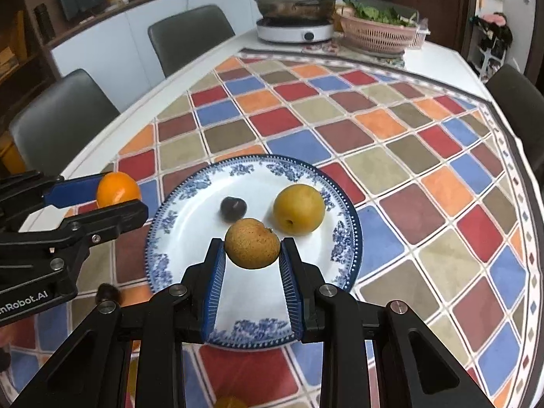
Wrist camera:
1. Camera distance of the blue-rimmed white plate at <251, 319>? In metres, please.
0.18 metres
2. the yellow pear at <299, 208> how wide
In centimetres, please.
5 centimetres
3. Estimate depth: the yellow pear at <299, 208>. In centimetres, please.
21 centimetres
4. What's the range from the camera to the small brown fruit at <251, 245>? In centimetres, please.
11 centimetres
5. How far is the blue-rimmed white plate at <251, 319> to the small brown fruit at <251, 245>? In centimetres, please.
11 centimetres
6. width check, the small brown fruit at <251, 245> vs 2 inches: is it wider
nope
